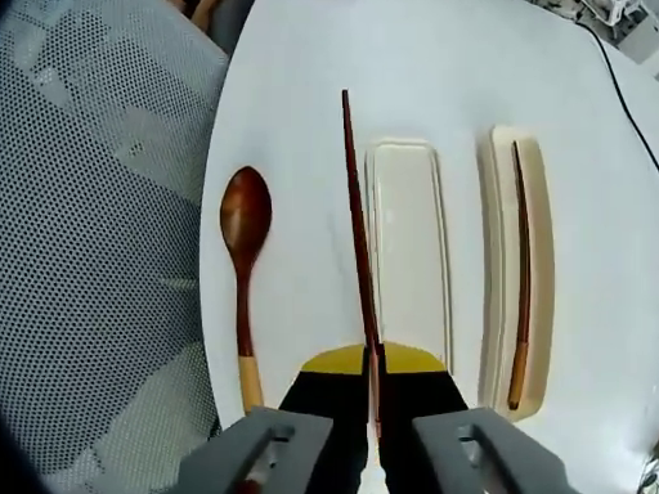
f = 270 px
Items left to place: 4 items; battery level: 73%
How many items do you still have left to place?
I have 4 items left to place.

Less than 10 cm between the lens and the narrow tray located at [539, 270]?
no

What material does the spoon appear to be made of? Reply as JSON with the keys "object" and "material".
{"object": "spoon", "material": "wood"}

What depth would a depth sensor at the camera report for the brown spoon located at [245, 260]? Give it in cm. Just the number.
18.7

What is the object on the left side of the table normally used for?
It is a spoon, normally used for eating, stirring or serving food.

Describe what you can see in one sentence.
A gripper holds a thin dark reddish-brown stick over a white table, with a brown spoon on the left, and a long cream-coloured case on the right with a similar stick inside it.

